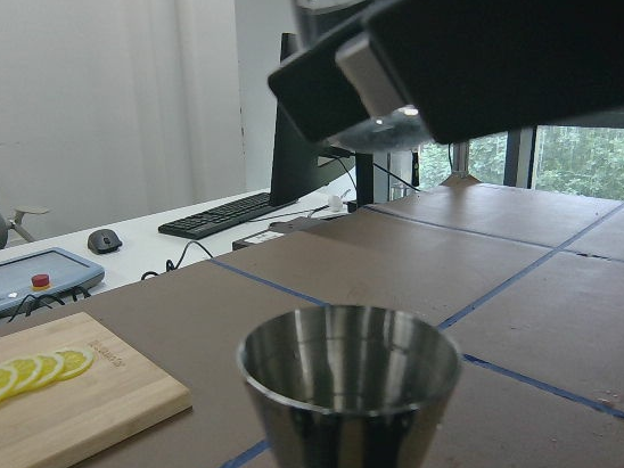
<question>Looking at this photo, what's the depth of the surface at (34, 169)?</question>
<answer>Somewhere near 244.1 cm.</answer>
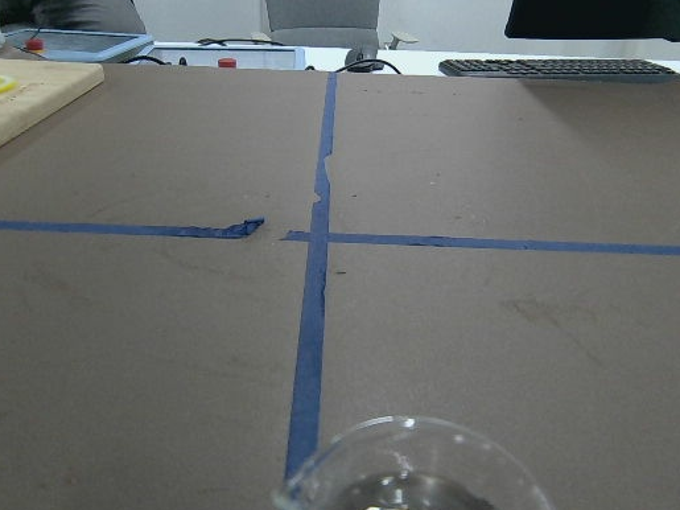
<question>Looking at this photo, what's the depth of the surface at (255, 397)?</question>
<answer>Somewhere near 22.9 cm.</answer>
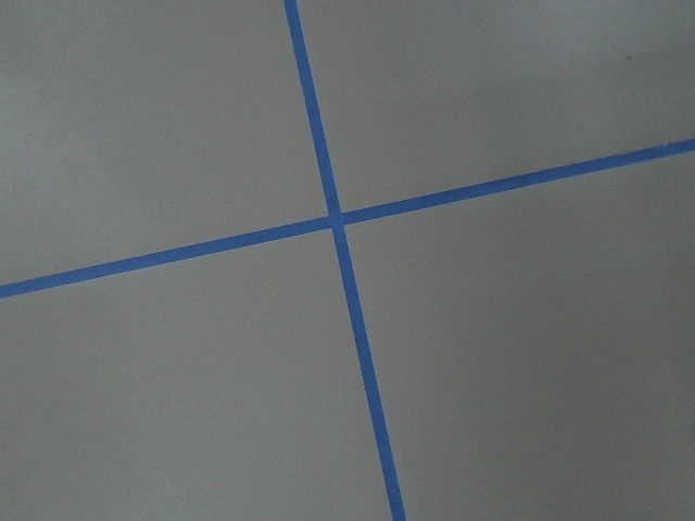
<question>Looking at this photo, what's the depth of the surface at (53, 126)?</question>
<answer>Somewhere near 41.2 cm.</answer>
